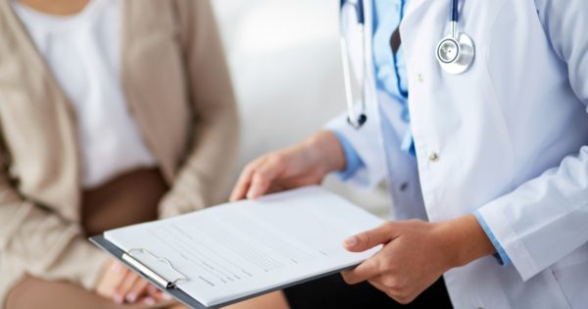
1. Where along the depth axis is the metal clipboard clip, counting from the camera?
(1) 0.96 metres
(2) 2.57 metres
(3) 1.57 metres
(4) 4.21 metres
(3) 1.57 metres
